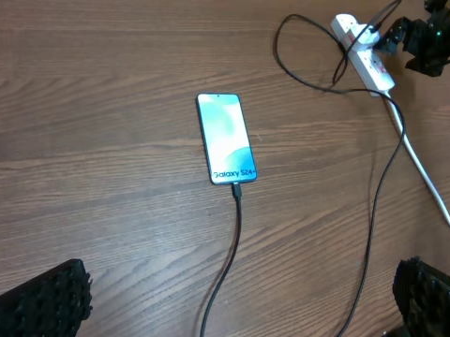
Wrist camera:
Width-wise, the phone at (x=231, y=162) comes in at 7.5 centimeters.
In this image, the depth of the phone at (x=231, y=162) is roughly 47.6 centimeters.
